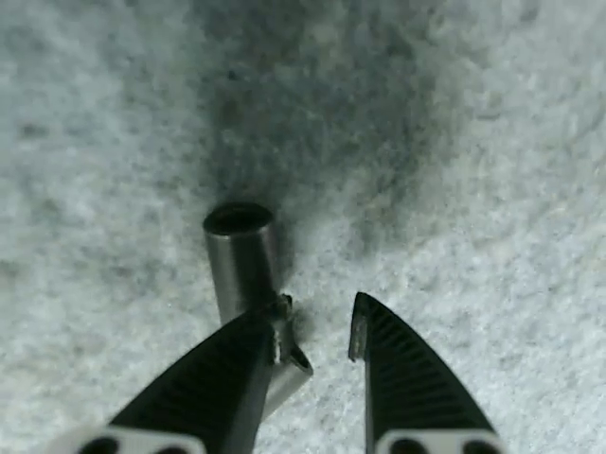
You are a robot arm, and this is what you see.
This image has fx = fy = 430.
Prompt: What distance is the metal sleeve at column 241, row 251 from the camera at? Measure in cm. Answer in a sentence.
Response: That's 12.3 centimetres.

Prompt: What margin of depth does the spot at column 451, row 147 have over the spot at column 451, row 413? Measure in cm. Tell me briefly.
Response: Roughly 6.3 centimetres farther from the camera.

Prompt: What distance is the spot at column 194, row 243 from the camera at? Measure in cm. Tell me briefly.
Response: Depth: 13.3 centimetres.

